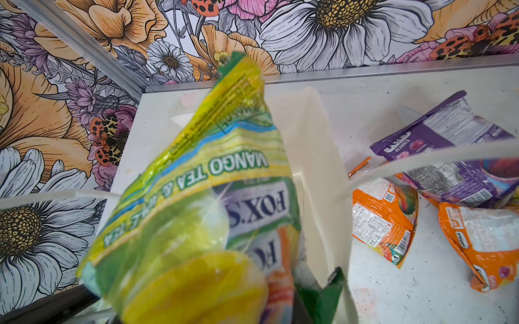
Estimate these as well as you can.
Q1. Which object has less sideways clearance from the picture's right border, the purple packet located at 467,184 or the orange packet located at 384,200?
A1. The purple packet

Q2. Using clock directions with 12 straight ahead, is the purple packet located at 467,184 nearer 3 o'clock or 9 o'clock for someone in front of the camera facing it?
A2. 9 o'clock

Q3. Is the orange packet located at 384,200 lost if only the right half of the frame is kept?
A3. No

